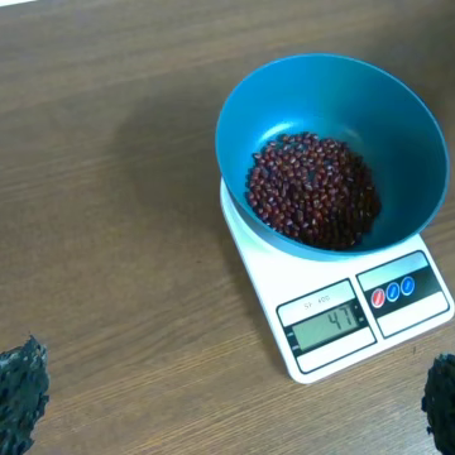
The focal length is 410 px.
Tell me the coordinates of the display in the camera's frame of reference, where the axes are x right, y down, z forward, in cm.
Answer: 7.2, 7.5, 32.6
